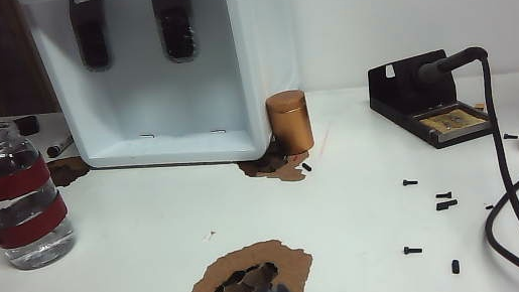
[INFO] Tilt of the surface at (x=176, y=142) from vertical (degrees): 84°
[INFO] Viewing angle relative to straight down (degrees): 66°
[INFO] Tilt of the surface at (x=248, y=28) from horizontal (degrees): 90°
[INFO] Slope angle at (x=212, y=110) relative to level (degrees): 78°
